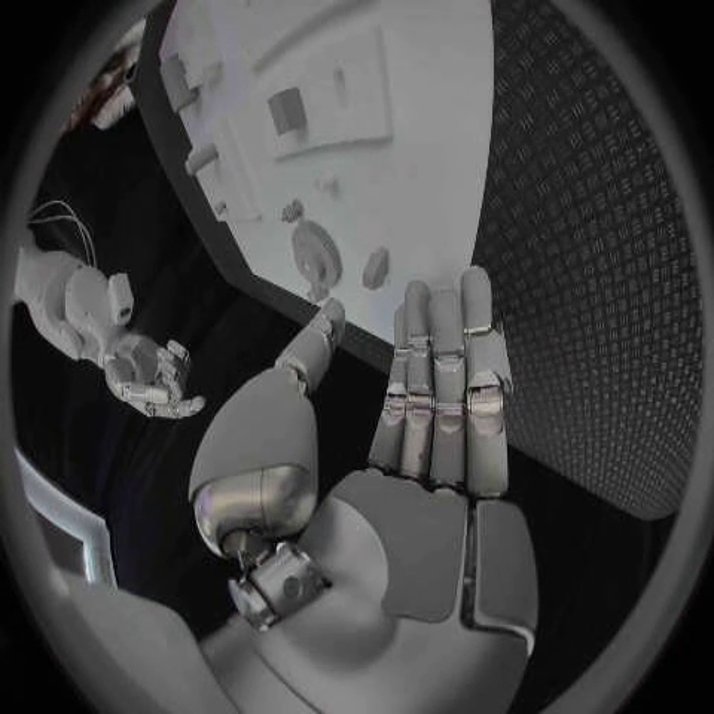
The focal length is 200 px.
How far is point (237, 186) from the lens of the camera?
17.9cm

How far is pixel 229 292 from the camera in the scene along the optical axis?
1.27m

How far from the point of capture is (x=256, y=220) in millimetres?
224

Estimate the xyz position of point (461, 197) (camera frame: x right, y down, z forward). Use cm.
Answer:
(5.5, -6.8, 8.7)

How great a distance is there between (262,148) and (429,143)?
0.485 feet

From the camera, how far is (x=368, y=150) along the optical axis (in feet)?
0.32

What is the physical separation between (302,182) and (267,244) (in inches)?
5.55

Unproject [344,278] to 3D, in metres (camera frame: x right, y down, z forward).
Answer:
(-0.015, -0.064, 0.200)

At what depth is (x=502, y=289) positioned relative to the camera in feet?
0.36

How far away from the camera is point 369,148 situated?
9.5 centimetres

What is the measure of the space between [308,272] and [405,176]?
128 millimetres

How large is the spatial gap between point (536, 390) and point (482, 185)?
14.0 centimetres

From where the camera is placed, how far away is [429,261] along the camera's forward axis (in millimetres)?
127

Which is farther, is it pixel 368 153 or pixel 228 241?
pixel 228 241

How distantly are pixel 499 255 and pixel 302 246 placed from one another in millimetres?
164

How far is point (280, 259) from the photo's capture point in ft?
0.86

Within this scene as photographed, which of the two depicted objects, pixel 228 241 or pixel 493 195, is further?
pixel 228 241

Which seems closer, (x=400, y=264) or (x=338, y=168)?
(x=338, y=168)

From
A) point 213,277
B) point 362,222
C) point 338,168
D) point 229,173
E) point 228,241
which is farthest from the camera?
point 213,277

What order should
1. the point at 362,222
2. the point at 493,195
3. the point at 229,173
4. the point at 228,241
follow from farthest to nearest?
the point at 228,241 → the point at 229,173 → the point at 362,222 → the point at 493,195

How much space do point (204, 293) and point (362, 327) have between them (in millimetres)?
1367

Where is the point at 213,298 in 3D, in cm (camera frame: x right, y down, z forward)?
(-100.5, -32.7, 116.5)

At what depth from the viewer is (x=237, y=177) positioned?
0.17 meters
